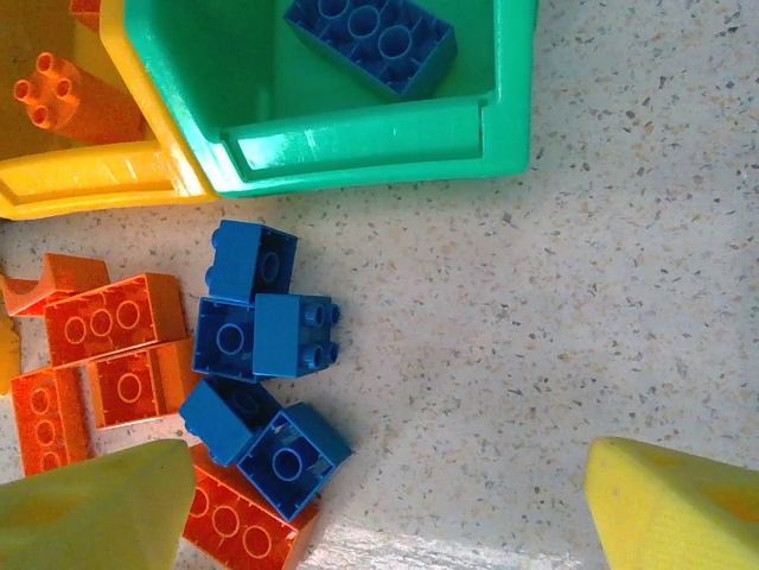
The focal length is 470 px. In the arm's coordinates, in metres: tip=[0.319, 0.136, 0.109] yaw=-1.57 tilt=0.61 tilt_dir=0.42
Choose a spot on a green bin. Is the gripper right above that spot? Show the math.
Green bin: pixel (356, 143)
Spot straight below the gripper: (454, 396)
Error right in the picture ≈ -0.026 m
Error up in the picture ≈ 0.091 m
Picture right, in the arm's axes = (cos(yaw), sin(yaw)) = (cos(-1.57), sin(-1.57)) = (0.001, -1.000)
Picture up, in the arm's axes = (-sin(yaw), cos(yaw)) = (1.000, 0.001)
Move = error right × picture right + error up × picture up = -0.026 × (0.001, -1.000) + 0.091 × (1.000, 0.001) = (0.091, 0.026) m
Goal = tip + move = (0.319, 0.136) + (0.091, 0.026) = (0.410, 0.162) m
Distance to move = √(0.091² + 0.026²) = 0.095 m
Lined up (within 0.02 m)? 0.095 ≥ 0.02, so no
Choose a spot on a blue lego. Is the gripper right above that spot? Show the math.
Blue lego: pixel (370, 40)
Spot straight below the gripper: (454, 396)
Error right in the picture ≈ -0.026 m
Error up in the picture ≈ 0.138 m
Picture right, in the arm's axes = (cos(yaw), sin(yaw)) = (cos(-1.57), sin(-1.57)) = (0.001, -1.000)
Picture up, in the arm's axes = (-sin(yaw), cos(yaw)) = (1.000, 0.001)
Move = error right × picture right + error up × picture up = -0.026 × (0.001, -1.000) + 0.138 × (1.000, 0.001) = (0.138, 0.026) m
Goal = tip + move = (0.319, 0.136) + (0.138, 0.026) = (0.457, 0.162) m
Distance to move = √(0.138² + 0.026²) = 0.140 m
Lined up (within 0.02 m)? 0.140 ≥ 0.02, so no
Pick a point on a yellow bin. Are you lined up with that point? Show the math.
Yellow bin: pixel (83, 185)
Spot straight below the gripper: (454, 396)
Error right in the picture ≈ -0.151 m
Error up in the picture ≈ 0.089 m
Picture right, in the arm's axes = (cos(yaw), sin(yaw)) = (cos(-1.57), sin(-1.57)) = (0.001, -1.000)
Picture up, in the arm's axes = (-sin(yaw), cos(yaw)) = (1.000, 0.001)
Move = error right × picture right + error up × picture up = -0.151 × (0.001, -1.000) + 0.089 × (1.000, 0.001) = (0.089, 0.151) m
Goal = tip + move = (0.319, 0.136) + (0.089, 0.151) = (0.408, 0.287) m
Distance to move = √(0.089² + 0.151²) = 0.175 m
Lined up (within 0.02 m)? 0.175 ≥ 0.02, so no
